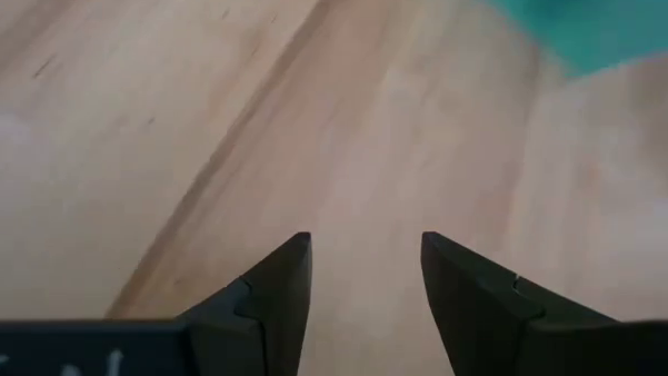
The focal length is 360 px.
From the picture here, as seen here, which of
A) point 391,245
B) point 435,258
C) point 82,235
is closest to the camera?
point 435,258

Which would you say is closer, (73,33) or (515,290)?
(515,290)

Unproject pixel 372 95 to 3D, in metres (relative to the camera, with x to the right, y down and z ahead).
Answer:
(0.019, -0.045, 0.176)

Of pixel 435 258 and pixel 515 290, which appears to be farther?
pixel 435 258

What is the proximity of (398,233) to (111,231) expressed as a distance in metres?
0.113

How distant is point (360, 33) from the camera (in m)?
0.181

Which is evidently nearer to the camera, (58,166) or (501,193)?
(58,166)

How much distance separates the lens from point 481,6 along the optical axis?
225mm

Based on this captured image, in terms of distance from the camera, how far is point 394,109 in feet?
0.587

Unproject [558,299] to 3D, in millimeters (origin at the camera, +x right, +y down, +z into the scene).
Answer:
(41, 20, 65)

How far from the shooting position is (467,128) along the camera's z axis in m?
0.197

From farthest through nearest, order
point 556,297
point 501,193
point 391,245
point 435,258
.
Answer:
point 501,193
point 391,245
point 435,258
point 556,297

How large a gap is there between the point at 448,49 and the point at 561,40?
0.362 feet

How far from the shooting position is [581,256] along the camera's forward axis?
214 millimetres

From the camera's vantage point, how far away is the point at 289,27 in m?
0.165

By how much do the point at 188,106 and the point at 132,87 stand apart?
2.0cm

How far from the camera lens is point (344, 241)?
0.501 feet

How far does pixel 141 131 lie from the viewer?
0.130 metres

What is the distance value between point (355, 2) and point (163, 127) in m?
0.116

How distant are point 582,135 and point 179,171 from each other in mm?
251

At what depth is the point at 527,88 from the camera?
0.226 metres

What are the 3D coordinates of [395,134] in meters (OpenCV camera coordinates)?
(0.030, -0.026, 0.176)

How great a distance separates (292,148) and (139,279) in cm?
7.5
